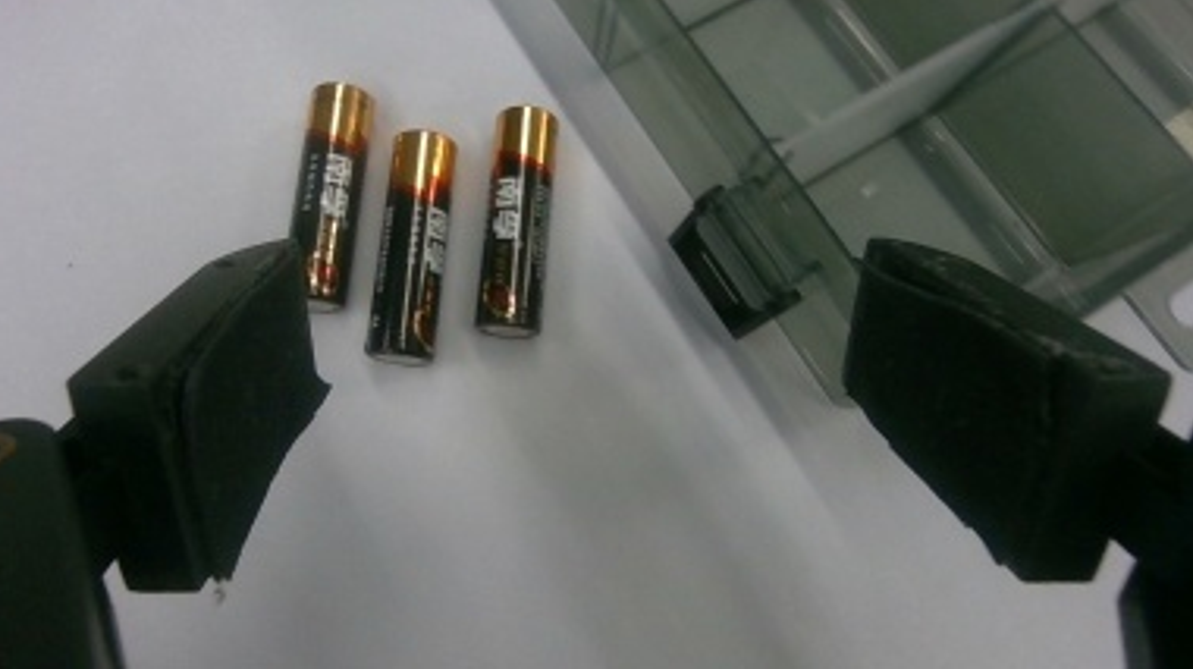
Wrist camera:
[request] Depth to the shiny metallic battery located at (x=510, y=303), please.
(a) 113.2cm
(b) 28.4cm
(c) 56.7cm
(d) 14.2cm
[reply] d
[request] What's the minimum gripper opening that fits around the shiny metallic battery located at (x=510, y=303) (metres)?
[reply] 0.013m.
